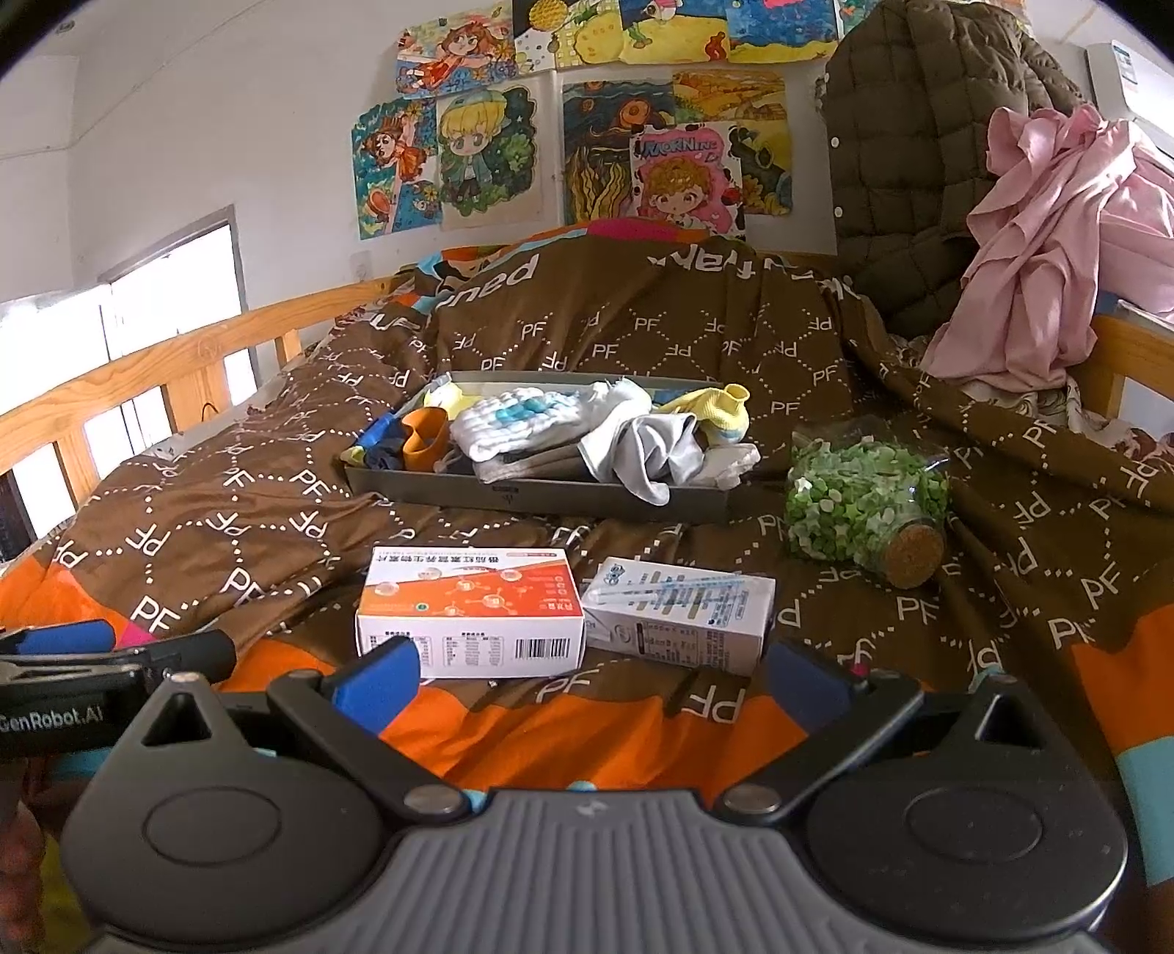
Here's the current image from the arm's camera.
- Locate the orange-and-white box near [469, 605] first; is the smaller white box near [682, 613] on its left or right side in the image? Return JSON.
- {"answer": "right"}
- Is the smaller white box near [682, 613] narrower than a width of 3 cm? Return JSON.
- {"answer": false}
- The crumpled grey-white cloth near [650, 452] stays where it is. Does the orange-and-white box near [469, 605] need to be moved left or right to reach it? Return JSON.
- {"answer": "right"}
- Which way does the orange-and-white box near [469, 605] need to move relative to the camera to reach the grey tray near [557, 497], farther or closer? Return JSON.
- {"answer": "farther"}
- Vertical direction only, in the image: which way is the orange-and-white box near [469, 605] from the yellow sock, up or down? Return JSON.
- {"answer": "down"}
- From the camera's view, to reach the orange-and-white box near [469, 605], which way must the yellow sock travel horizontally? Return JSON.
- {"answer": "left"}
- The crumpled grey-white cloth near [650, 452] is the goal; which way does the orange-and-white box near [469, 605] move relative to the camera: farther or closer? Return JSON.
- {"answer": "farther"}
